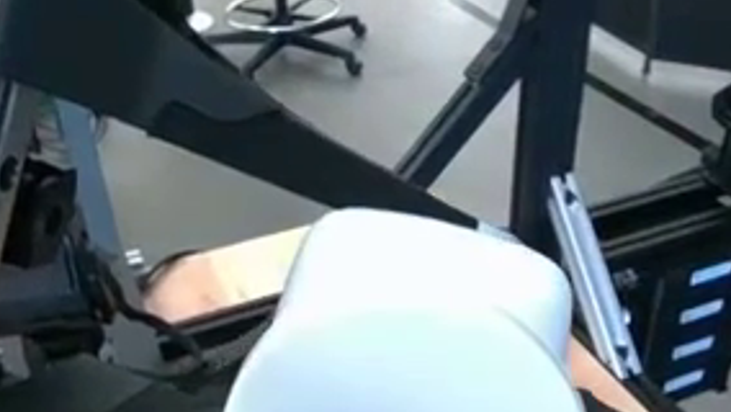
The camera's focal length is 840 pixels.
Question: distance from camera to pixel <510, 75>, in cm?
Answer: 55.9 cm

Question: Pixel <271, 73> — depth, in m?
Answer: 3.100 m

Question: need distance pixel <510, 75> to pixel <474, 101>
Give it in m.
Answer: 0.028 m

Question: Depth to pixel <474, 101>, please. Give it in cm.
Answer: 55.8 cm

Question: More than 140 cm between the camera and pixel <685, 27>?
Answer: Yes

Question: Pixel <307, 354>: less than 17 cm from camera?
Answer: Yes

